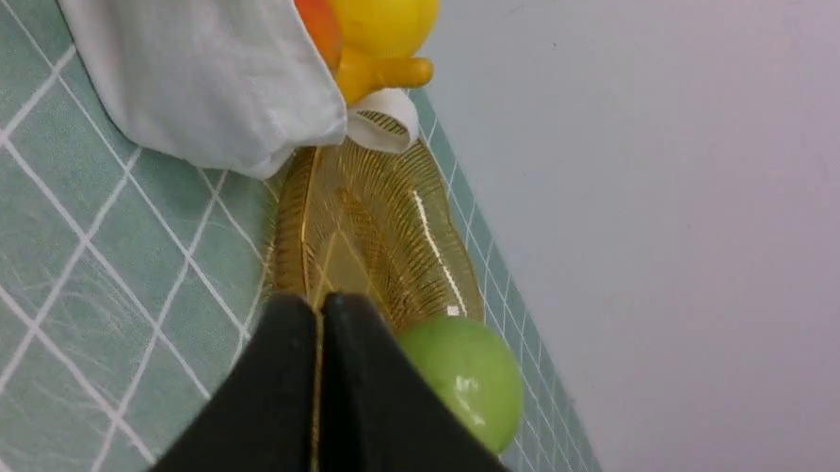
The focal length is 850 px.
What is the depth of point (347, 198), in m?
0.503
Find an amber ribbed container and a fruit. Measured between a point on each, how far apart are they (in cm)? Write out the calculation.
Amber ribbed container: pixel (366, 233), depth ≈ 51.7 cm
Fruit: pixel (459, 355), depth ≈ 43.7 cm
Gap across the image ≈ 6.8 cm
Depth gap = 51.7 - 43.7 = 8.0 cm
Distance = sqrt(gap across the image^2 + depth gap^2) = sqrt(6.8^2 + 8.0^2) = 10.5 cm
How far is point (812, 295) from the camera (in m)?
0.719
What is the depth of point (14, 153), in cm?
27.2
